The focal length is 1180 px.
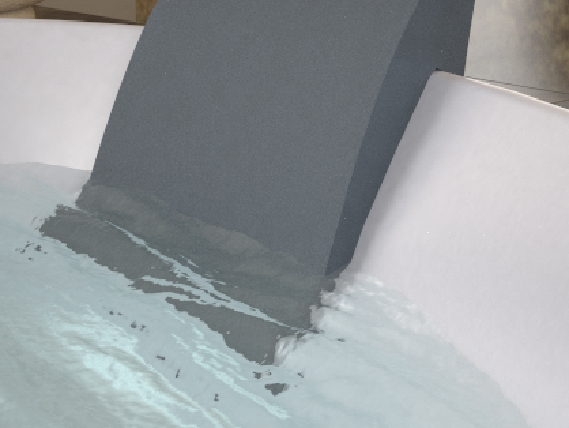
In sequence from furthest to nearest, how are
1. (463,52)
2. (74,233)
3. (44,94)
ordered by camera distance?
1. (44,94)
2. (74,233)
3. (463,52)

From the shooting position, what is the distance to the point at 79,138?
1.13m

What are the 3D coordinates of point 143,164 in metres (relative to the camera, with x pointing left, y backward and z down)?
(0.12, -1.03, -0.04)

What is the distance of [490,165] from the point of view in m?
0.75

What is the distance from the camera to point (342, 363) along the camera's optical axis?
0.68m

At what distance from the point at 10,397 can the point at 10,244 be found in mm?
273

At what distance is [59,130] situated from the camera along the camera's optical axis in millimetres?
1141

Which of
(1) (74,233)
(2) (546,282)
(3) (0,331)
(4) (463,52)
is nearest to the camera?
(2) (546,282)

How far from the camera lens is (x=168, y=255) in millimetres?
888

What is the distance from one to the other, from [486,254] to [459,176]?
0.08 metres

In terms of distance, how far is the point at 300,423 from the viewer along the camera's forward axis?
2.08 ft

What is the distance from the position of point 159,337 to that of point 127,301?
0.06 m

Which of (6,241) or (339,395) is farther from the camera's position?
(6,241)

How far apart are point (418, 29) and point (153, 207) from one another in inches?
10.8

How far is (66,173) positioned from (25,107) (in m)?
0.11

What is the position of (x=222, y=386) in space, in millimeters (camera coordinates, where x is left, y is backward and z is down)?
(32, -673, 89)

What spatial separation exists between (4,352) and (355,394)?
21 cm

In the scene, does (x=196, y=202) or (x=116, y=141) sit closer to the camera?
(x=196, y=202)

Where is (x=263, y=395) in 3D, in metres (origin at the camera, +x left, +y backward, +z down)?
(0.01, -0.67, 0.09)

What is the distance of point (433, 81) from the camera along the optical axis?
85 centimetres

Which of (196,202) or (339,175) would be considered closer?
(339,175)

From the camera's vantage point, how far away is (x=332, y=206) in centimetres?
84

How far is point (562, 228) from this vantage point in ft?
2.15
